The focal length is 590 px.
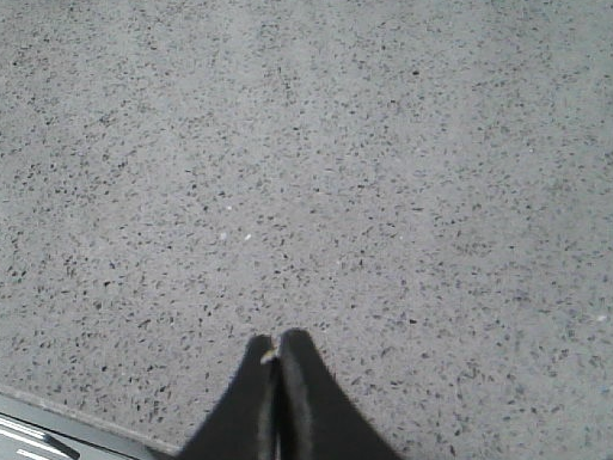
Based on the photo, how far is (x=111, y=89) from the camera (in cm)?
32.8

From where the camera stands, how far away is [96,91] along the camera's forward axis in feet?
1.075

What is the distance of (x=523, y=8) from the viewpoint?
342 millimetres

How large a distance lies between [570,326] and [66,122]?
0.864 feet

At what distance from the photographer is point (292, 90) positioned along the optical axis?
1.043 ft

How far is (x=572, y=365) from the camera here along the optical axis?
0.225 m

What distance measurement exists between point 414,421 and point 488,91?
6.92 inches

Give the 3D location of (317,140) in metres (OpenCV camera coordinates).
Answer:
(0.005, -0.045, 0.296)

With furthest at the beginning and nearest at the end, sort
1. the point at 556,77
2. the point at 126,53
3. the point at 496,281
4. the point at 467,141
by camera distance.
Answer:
the point at 126,53 → the point at 556,77 → the point at 467,141 → the point at 496,281

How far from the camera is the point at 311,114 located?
12.09 inches

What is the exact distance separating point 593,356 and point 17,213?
0.259 meters

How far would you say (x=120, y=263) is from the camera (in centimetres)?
26.2

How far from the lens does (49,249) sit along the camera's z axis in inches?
10.58

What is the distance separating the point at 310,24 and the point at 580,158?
0.548ft

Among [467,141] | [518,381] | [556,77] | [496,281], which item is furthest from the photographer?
[556,77]

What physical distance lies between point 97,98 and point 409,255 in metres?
0.195

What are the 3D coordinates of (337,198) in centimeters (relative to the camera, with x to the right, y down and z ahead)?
(1.4, -1.5, 27.5)

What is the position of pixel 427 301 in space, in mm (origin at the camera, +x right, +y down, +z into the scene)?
(49, 29, 242)

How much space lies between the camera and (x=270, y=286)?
0.251 meters

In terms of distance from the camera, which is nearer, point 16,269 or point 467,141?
point 16,269

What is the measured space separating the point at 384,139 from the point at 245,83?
0.282 ft

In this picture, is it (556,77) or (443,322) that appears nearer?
(443,322)

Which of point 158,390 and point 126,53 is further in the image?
point 126,53
